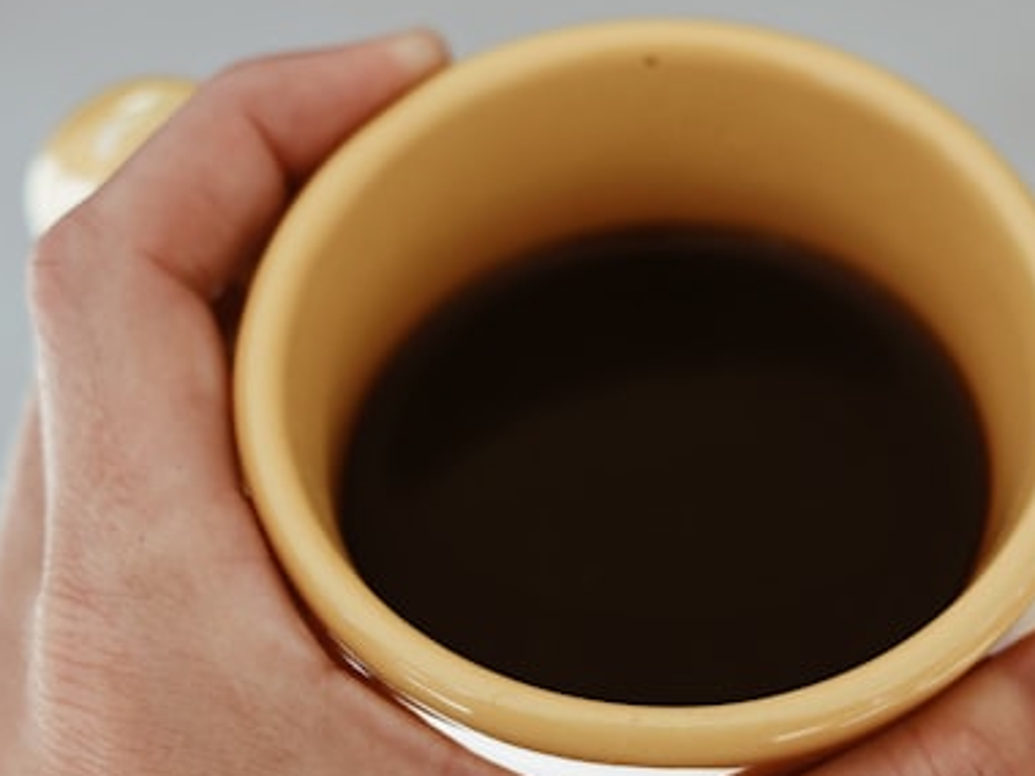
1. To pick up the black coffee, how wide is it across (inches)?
2.7
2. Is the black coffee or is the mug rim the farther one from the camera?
black coffee
